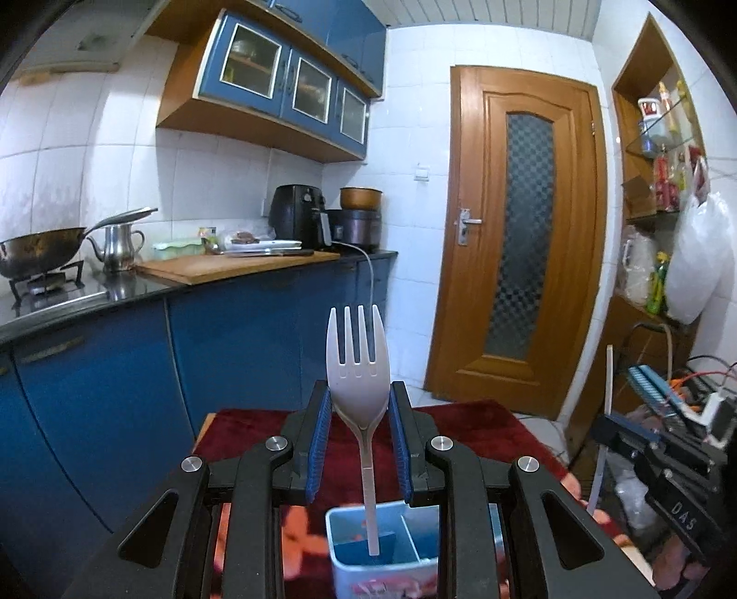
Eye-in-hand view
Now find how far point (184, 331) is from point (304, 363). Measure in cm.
About 51.4 centimeters.

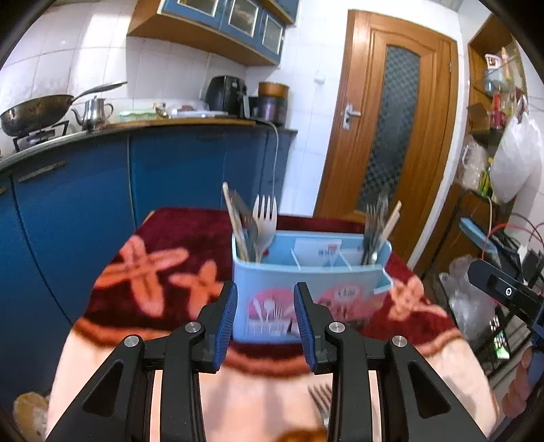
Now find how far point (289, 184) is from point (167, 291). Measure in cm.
About 150.1 centimeters.

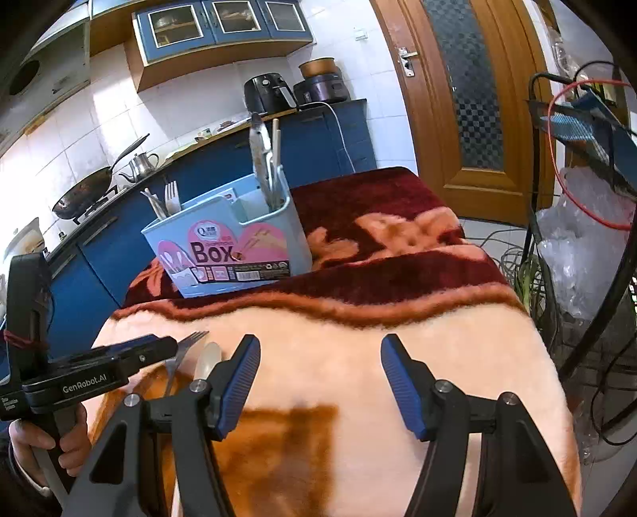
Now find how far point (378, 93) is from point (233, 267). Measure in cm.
About 147.0 centimeters.

